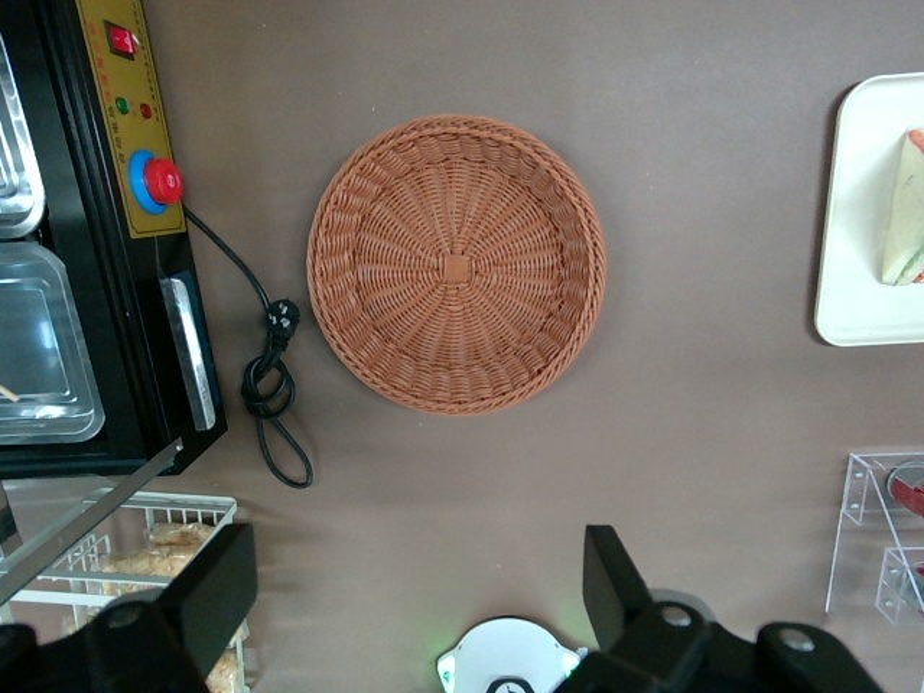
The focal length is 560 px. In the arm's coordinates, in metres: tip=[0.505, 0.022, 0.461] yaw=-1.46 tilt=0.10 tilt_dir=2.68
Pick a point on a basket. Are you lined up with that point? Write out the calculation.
Basket: pixel (455, 263)
Where the gripper would land: (474, 298)
Error right in the image ≈ -0.019 m
Error up in the image ≈ 0.037 m
Image right, in the arm's axes = (cos(yaw), sin(yaw)) = (cos(-1.46), sin(-1.46)) = (0.111, -0.994)
Image up, in the arm's axes = (-sin(yaw), cos(yaw)) = (0.994, 0.111)
Move = error right × image right + error up × image up = -0.019 × (0.111, -0.994) + 0.037 × (0.994, 0.111) = (0.035, 0.023) m
Target = tip + move = (0.505, 0.022) + (0.035, 0.023) = (0.540, 0.045) m
Distance to move = √(0.035² + 0.023²) = 0.042 m
Lined up (within 0.02 m)? 0.042 ≥ 0.02, so no
